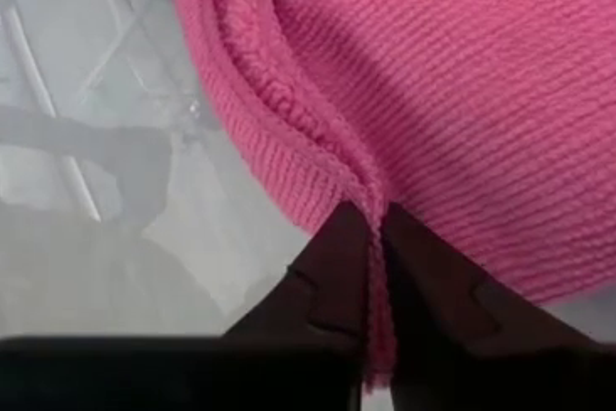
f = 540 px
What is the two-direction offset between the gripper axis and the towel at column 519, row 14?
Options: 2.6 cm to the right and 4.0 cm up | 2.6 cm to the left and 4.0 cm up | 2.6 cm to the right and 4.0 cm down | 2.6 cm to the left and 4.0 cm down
2.6 cm to the right and 4.0 cm up
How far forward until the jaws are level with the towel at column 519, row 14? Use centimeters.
0.5 cm
